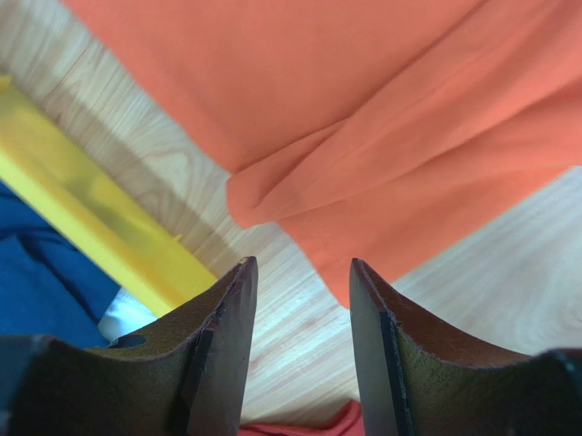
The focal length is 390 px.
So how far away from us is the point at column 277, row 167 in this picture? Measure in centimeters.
About 21.8 cm.
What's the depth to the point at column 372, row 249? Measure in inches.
Somewhere near 8.8 in.
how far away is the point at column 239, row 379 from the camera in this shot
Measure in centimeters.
It's 10.9 cm away.
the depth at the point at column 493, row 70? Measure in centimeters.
I'd say 18.0 cm.
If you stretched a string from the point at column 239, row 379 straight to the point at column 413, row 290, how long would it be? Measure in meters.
I'd say 0.147 m.
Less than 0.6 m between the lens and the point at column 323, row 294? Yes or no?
Yes
